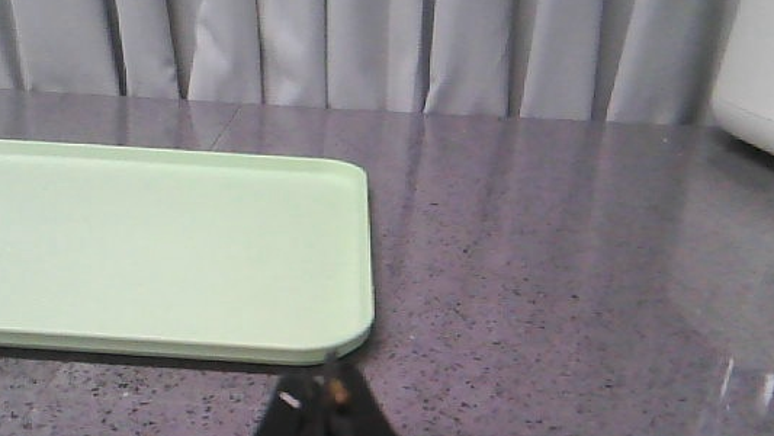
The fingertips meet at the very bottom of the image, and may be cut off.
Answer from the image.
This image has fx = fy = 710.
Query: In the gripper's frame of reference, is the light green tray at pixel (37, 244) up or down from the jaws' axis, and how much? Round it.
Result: It's 0.08 metres down in the gripper's frame.
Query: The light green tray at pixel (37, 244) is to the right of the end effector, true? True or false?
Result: false
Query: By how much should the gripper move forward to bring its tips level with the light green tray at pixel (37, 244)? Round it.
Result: 0.27 metres or so.
